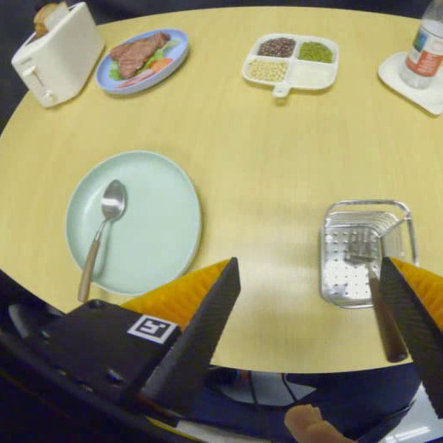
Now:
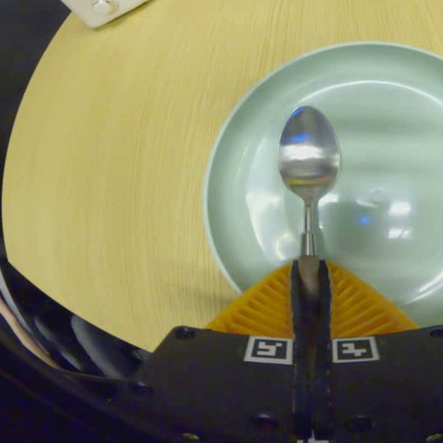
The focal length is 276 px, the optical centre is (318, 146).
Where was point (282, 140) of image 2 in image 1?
[104, 195]
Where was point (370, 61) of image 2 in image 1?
[141, 161]
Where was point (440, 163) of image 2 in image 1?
[160, 217]
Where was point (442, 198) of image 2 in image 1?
[157, 235]
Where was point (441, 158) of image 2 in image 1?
[161, 215]
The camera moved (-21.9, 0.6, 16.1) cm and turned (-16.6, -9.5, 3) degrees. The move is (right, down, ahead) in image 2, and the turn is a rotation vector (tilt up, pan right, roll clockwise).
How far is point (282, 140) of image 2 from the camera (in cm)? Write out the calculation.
Same point in image 1: (104, 195)
Lens distortion: too large to triangulate
Estimated depth ≈ 16.9 cm
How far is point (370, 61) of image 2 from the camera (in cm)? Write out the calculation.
Same point in image 1: (141, 161)
Lens distortion: too large to triangulate
Estimated depth ≈ 18.1 cm
